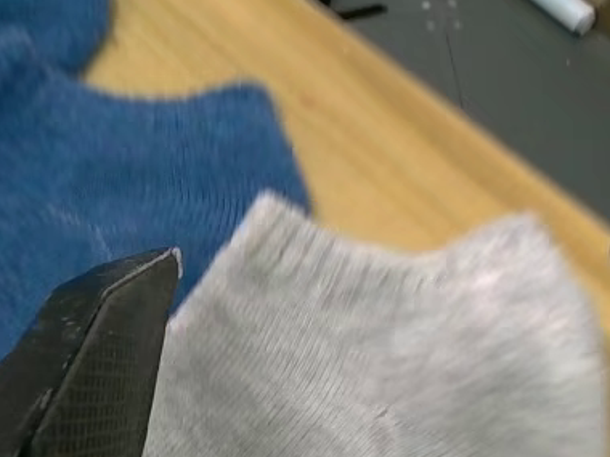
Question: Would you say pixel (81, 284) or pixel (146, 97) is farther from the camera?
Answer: pixel (146, 97)

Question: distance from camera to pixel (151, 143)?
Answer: about 17.0 centimeters

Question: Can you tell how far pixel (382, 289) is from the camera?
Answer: about 15.2 centimeters

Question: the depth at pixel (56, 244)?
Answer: about 15.8 centimeters

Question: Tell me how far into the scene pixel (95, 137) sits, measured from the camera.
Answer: about 17.2 centimeters

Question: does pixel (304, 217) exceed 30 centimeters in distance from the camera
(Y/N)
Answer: N

